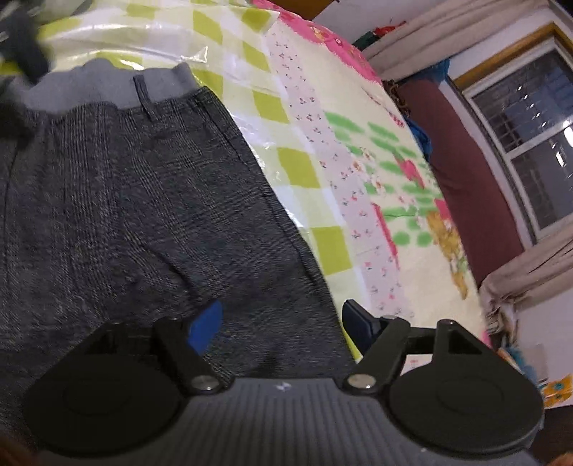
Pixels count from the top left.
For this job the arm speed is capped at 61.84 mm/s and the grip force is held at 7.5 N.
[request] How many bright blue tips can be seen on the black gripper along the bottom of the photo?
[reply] There are two blue tips.
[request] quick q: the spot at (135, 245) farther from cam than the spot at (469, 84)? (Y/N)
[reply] N.
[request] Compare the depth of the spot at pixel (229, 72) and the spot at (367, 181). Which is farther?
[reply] The spot at (367, 181).
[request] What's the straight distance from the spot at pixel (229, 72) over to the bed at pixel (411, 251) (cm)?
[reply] 42.3cm.
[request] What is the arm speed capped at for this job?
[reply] 61.84 mm/s
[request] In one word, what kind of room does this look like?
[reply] Bedroom
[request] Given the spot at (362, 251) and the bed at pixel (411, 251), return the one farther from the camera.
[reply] The bed at pixel (411, 251).
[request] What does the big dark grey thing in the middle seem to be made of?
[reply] Woven fabric
